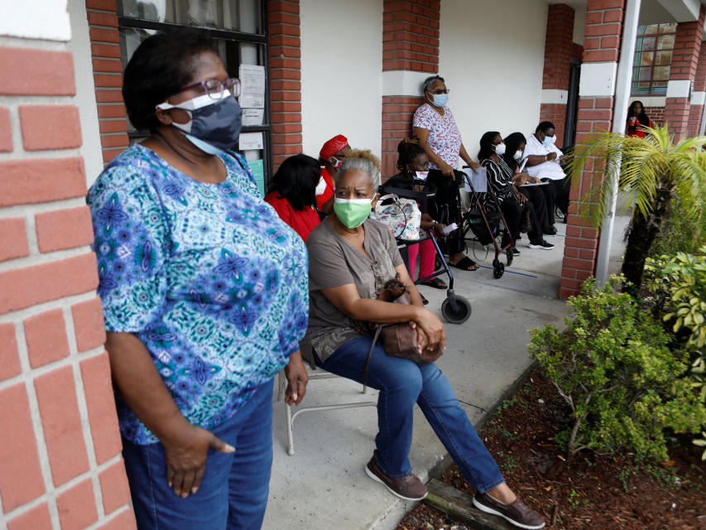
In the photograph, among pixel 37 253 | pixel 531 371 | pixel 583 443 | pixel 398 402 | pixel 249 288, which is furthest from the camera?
pixel 531 371

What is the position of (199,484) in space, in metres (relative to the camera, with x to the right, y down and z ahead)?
(-0.38, 0.54, 1.37)

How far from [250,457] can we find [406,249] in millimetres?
3092

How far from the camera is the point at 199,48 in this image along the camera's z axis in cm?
135

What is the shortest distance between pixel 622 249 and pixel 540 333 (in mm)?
4780

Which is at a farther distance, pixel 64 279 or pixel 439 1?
pixel 439 1

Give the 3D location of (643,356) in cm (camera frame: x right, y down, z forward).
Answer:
(129, 41, 253)

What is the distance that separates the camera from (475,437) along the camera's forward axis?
8.11ft

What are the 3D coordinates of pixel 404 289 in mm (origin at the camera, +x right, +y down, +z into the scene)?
(231, 110, 2531)

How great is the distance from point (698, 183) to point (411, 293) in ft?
6.25

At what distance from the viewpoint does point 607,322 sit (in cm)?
293

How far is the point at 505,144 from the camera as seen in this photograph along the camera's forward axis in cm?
786

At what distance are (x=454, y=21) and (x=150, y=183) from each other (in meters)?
7.04

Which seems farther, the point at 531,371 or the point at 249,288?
the point at 531,371

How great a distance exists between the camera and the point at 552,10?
10205 millimetres

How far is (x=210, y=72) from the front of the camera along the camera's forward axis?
1362 millimetres

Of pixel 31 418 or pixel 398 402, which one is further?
pixel 398 402

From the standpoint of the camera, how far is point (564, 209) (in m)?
9.01

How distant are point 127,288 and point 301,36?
4604 mm

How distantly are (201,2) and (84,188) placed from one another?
4.00 meters

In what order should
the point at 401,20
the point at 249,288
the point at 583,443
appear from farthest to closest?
the point at 401,20
the point at 583,443
the point at 249,288

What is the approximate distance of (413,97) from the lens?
6404mm

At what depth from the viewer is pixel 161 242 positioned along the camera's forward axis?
3.86 feet
